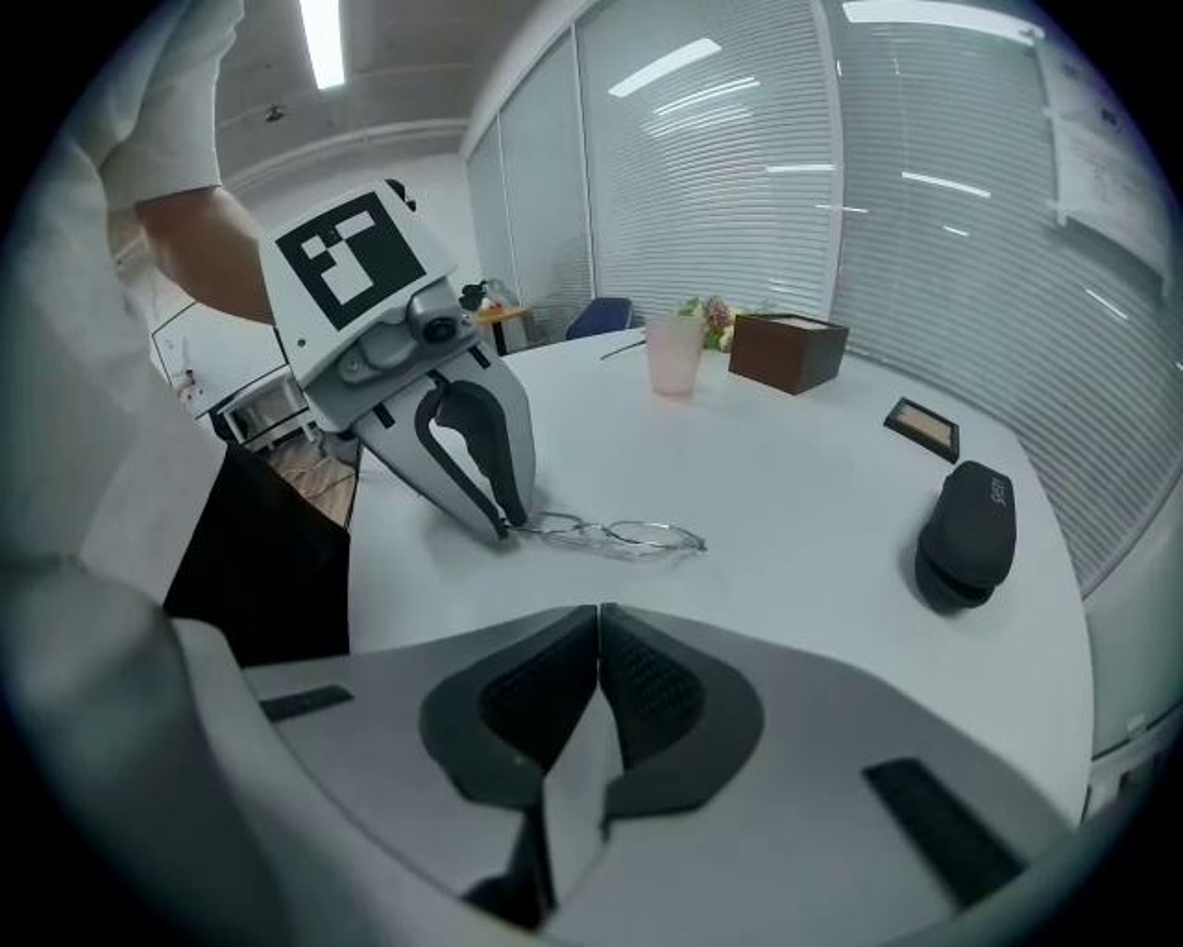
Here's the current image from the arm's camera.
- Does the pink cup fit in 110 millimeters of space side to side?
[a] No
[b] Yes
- [b]
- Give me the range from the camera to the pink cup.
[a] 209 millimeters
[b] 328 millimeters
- [b]
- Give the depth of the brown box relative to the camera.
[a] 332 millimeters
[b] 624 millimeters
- [a]
